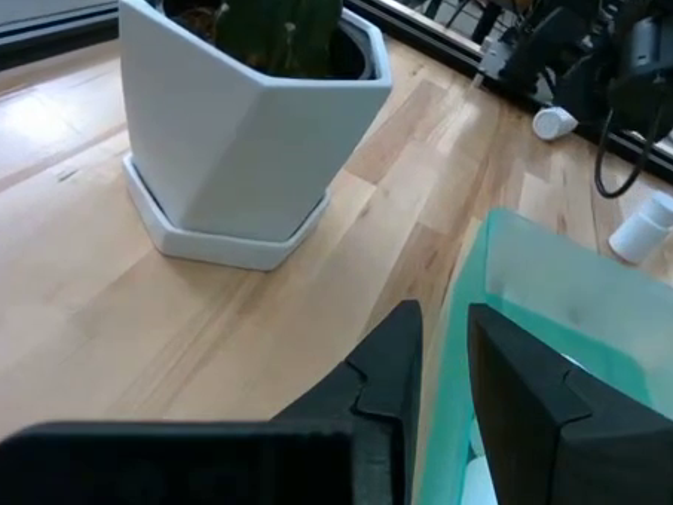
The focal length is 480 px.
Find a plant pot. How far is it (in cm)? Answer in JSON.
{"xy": [245, 135], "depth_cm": 22.6}
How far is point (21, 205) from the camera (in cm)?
27.4
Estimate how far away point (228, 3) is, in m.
0.222
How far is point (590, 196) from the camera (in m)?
0.585
